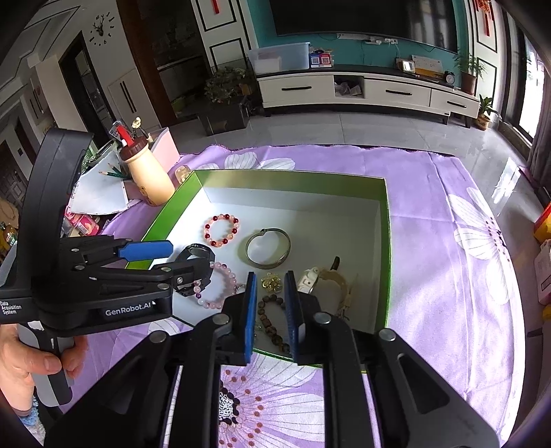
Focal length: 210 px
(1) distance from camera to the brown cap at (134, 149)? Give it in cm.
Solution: 30.7
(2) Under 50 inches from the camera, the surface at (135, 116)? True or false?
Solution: false
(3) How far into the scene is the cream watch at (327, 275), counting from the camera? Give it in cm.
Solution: 21.6
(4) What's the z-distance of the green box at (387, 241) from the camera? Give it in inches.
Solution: 6.8
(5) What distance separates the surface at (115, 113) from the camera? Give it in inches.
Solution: 81.6
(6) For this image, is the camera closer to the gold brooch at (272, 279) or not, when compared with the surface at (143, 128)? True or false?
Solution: true
